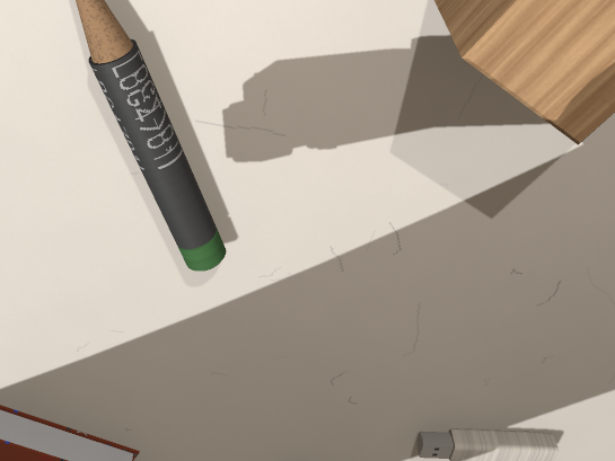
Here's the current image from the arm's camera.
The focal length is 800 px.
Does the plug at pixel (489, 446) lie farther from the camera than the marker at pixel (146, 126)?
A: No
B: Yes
B

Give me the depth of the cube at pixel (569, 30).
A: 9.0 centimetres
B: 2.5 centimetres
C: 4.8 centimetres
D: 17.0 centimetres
D

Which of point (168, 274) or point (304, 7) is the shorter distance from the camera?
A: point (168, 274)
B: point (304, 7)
B

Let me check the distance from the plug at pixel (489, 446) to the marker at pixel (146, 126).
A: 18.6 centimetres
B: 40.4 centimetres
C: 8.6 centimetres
A

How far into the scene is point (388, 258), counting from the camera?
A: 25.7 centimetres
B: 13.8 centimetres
A

